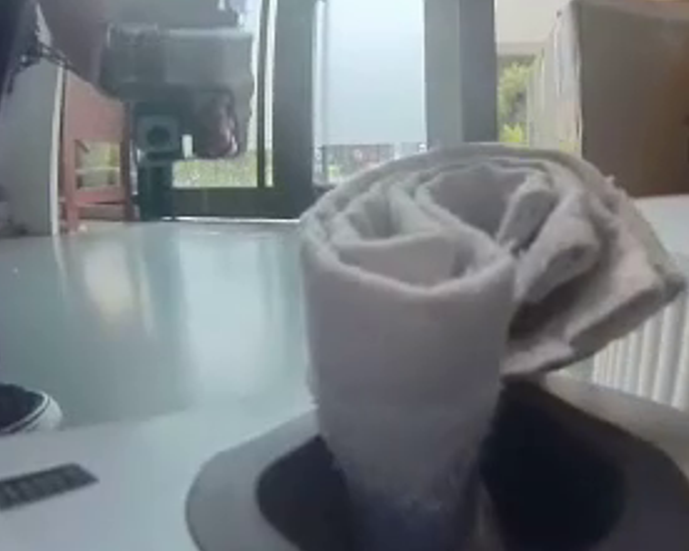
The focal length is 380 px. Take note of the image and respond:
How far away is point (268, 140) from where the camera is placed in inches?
66.63

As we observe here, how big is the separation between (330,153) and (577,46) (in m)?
1.311

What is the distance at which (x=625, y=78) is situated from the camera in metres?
0.375

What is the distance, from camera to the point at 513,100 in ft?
4.262

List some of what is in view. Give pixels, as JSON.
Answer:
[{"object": "rolled pale grey cloth", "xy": [453, 270]}]

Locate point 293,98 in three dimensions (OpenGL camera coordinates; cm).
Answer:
(-25.7, 77.6, -159.8)

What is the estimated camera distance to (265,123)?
5.495 ft

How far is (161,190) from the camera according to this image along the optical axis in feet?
6.563

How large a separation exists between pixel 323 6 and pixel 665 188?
5.356 ft

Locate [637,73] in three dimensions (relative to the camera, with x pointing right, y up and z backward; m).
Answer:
(0.399, 0.268, -0.366)

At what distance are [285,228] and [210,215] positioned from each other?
0.556m

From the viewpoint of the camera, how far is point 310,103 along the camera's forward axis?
157.2 cm

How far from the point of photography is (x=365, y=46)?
1.444 metres

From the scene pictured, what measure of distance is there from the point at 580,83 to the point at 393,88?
1.182m

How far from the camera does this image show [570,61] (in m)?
0.410
